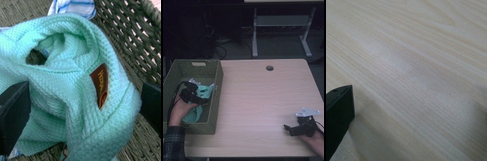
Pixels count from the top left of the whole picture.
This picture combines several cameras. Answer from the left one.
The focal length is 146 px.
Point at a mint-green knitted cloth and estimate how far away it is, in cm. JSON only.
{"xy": [71, 100], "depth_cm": 8.3}
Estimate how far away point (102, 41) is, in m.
0.088
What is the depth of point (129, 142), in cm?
14.5
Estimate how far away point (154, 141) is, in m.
0.145
